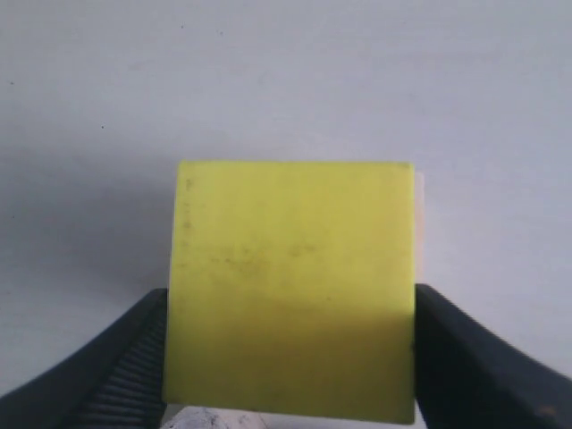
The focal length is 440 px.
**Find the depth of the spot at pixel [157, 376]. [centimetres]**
Roughly 10.0cm.

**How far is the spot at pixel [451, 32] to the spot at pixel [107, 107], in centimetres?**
Best guess: 20.4cm.

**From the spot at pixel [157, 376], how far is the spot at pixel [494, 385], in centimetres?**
That's roughly 6.9cm.

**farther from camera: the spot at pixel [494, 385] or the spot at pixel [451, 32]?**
It would be the spot at pixel [451, 32].

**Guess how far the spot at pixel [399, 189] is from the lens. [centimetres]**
Depth: 10.2cm.

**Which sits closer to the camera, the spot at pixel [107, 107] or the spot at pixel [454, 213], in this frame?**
That would be the spot at pixel [454, 213].

